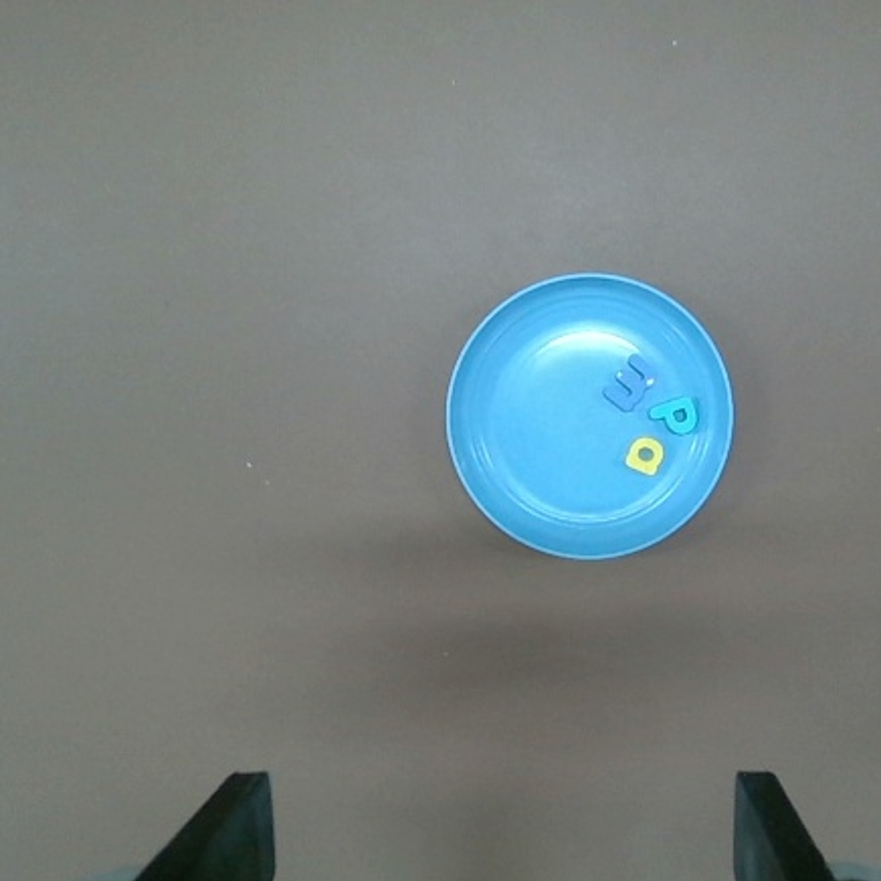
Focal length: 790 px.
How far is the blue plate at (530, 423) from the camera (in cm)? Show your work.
True size ~ 19.7 cm
Edge pixels: (447, 416), (734, 416)
Size in pixels = 734 - 447 = 287 px
Depth = focal length * true size / size in pixels = 790 * 19.7 / 287 = 54.2 cm
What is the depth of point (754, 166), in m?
0.533
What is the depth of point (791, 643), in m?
0.593
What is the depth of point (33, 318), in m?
0.550
